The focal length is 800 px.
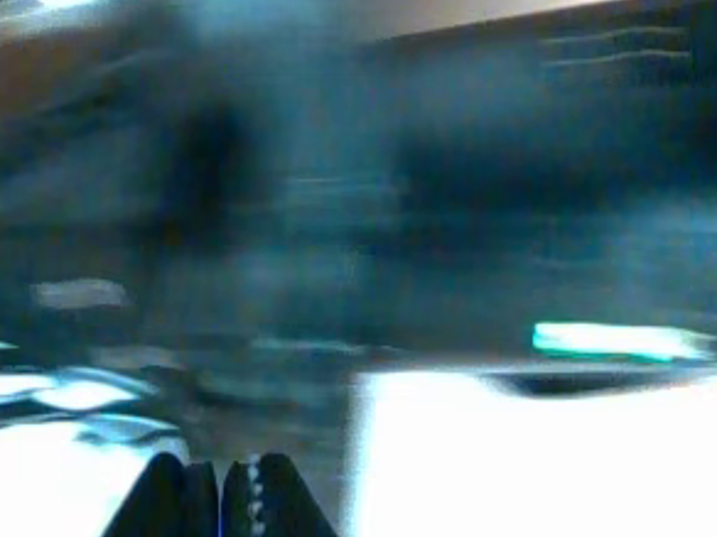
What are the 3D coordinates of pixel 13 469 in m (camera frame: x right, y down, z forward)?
(-0.080, 0.047, 0.177)

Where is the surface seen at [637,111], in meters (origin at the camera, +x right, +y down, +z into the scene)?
(0.033, -0.019, 0.101)

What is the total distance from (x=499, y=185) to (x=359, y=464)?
0.422ft

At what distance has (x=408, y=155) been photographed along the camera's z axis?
0.112 meters

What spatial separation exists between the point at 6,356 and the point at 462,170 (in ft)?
0.365

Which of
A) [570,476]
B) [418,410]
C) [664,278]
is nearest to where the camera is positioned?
[664,278]

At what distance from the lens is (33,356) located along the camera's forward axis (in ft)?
0.544

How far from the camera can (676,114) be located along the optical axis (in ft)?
0.329

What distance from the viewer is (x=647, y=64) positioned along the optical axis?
0.102 m

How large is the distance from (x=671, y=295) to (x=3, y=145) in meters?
0.132

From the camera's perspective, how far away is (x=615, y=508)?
257 mm

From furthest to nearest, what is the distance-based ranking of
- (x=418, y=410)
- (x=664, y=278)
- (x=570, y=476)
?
(x=570, y=476) > (x=418, y=410) > (x=664, y=278)

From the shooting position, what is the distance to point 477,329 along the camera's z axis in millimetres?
113

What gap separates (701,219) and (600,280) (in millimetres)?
13

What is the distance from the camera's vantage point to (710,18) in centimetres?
10.2

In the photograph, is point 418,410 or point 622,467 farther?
point 622,467

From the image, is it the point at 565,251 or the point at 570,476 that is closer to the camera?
the point at 565,251

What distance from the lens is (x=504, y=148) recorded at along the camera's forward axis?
10.7 cm

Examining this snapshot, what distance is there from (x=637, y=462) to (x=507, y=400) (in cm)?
5.0

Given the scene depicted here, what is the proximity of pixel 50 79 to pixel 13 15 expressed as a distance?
16mm

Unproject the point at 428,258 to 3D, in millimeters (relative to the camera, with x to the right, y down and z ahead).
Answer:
(9, -1, 112)

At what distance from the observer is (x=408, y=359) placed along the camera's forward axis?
119 mm

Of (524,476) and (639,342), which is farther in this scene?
(524,476)
